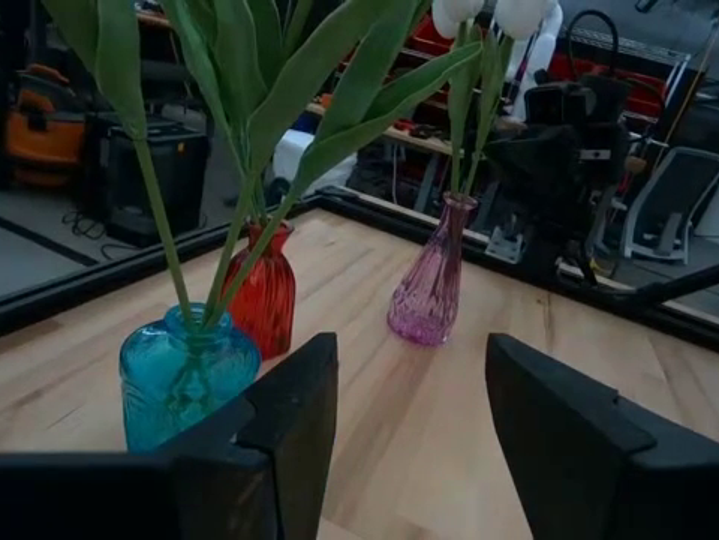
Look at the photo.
the spot at <641, 47> depth (from camera) (feet):
12.5
the spot at <223, 392> vs the spot at <393, 462> nearer:
spot at <223, 392>
the spot at <707, 225> depth estimate (feet):
14.6
the spot at <144, 216> camera range (feet):
7.8
